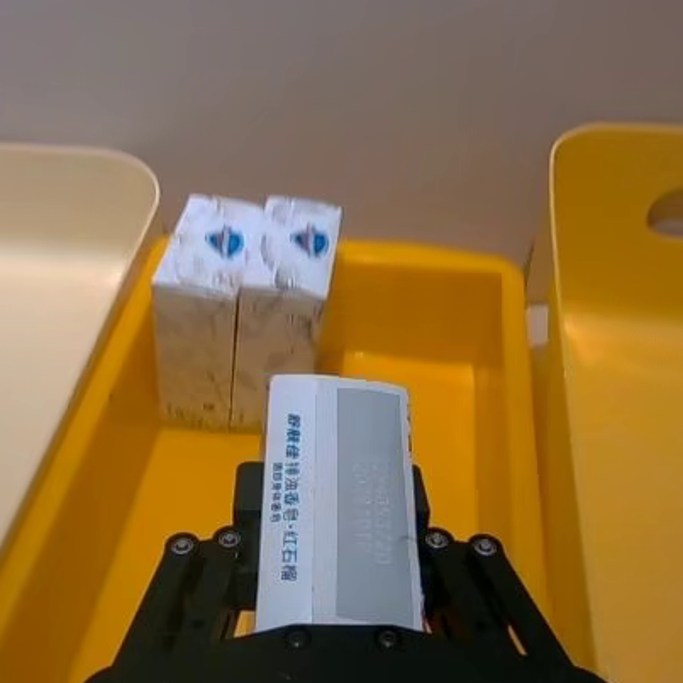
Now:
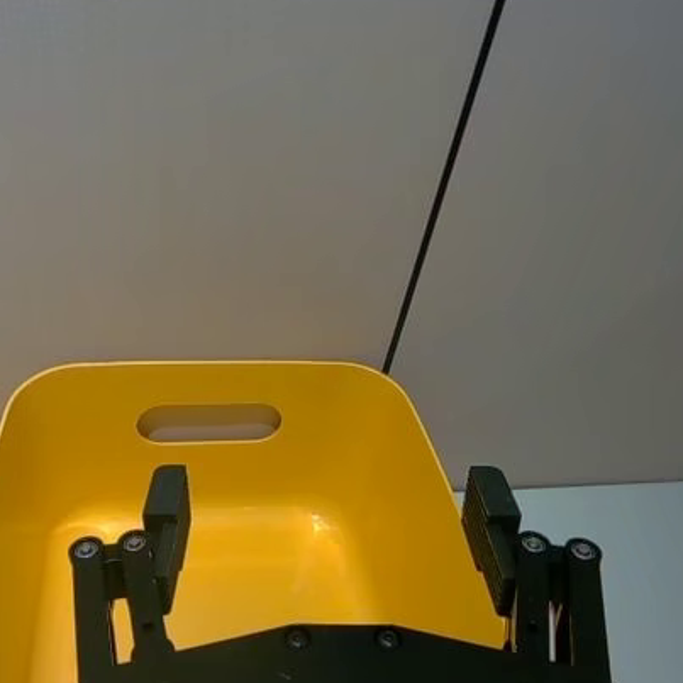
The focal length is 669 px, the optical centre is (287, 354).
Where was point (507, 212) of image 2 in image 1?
out of view
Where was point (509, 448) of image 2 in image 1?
out of view
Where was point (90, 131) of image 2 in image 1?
out of view
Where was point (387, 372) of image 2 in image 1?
out of view
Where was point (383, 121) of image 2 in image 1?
out of view
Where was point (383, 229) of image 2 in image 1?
out of view
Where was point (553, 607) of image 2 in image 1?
on the gripper
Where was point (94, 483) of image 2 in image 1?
[577, 277]
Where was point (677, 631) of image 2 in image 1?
out of view
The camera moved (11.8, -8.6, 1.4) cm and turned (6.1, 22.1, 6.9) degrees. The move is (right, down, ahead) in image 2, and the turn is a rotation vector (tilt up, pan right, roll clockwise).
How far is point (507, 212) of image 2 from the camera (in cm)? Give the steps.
Same point in image 1: out of view, so can't triangulate
Depth ≈ 31.4 cm
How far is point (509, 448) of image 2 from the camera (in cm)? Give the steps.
Same point in image 1: out of view, so can't triangulate
Depth ≈ 44.1 cm
